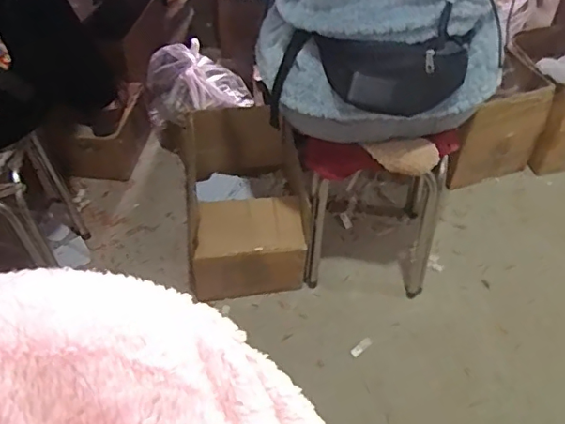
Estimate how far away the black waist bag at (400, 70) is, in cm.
91.4
